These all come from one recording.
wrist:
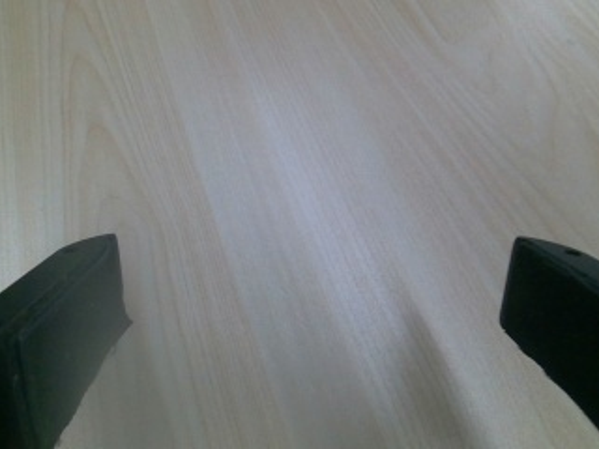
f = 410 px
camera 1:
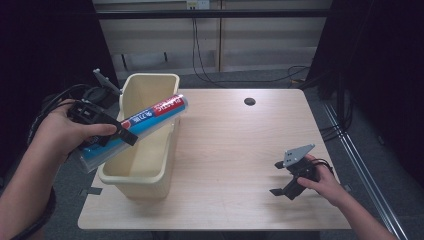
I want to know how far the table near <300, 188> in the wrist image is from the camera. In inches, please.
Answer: Roughly 6.2 in.
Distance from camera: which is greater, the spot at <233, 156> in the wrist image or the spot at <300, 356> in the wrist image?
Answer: The spot at <233, 156> in the wrist image.
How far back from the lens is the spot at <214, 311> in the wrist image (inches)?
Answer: Roughly 5.5 in.
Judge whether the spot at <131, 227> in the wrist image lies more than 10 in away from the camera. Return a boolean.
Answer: False
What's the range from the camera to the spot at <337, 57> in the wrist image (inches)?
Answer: Roughly 7.2 in.
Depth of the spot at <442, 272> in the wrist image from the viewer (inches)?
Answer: Roughly 5.7 in.
